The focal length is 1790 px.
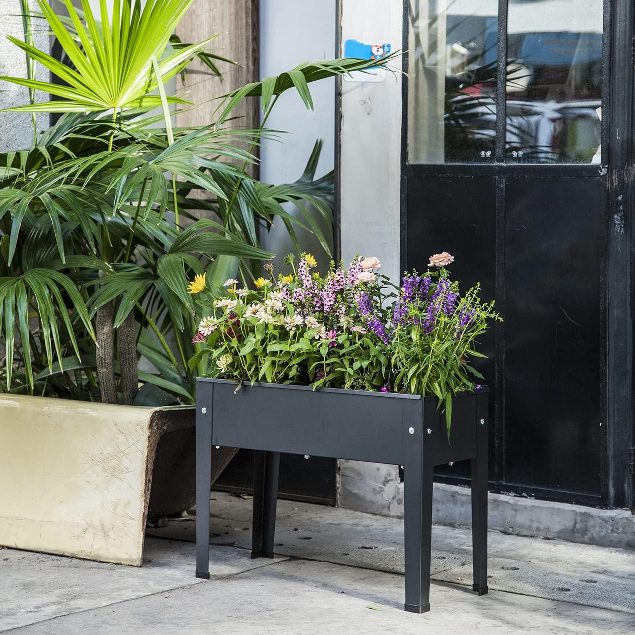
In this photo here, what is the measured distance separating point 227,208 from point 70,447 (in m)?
1.01

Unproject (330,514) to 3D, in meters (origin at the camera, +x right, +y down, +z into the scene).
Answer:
(0.05, 0.83, 7.56)

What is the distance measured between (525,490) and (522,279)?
2.68 feet

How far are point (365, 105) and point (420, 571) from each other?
2817 millimetres

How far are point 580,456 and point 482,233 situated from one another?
0.97 metres

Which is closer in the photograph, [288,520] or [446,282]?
[446,282]

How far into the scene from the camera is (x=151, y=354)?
6.93 m

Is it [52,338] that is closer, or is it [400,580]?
[400,580]

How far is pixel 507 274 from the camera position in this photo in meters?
6.96

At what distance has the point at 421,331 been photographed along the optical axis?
16.8 ft

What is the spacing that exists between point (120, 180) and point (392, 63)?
2015 millimetres

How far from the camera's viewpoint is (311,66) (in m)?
5.92

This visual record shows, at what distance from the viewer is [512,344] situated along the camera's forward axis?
22.8ft

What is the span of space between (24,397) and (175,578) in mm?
982

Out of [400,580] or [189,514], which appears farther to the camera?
[189,514]

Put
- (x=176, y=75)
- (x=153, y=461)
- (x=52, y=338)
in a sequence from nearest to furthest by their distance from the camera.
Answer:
(x=153, y=461), (x=52, y=338), (x=176, y=75)

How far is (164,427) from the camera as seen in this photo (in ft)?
20.1

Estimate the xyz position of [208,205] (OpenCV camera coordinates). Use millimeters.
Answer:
(-440, -450, 7209)

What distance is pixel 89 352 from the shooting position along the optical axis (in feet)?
22.8

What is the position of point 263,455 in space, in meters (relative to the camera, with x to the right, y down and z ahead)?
(-0.19, 0.48, 6.28)

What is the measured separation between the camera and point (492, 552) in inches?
258

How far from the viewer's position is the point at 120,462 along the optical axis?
608 centimetres

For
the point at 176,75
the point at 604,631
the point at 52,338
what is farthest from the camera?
the point at 176,75
